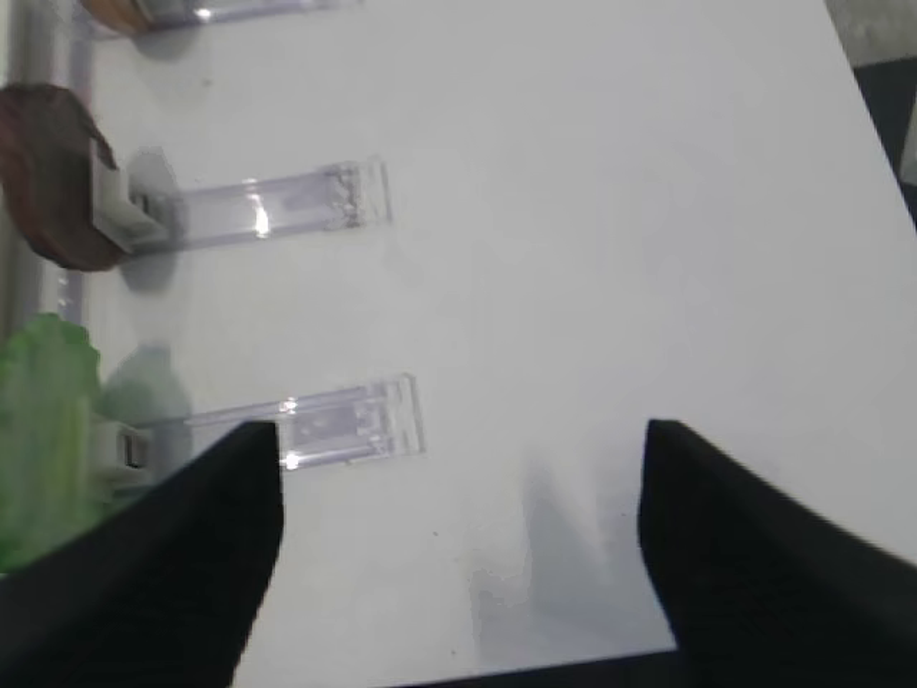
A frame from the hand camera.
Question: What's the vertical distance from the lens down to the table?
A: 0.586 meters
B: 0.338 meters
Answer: B

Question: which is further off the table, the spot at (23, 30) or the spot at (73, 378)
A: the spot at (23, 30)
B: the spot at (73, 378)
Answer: B

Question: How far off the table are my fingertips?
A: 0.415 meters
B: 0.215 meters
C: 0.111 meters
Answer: B

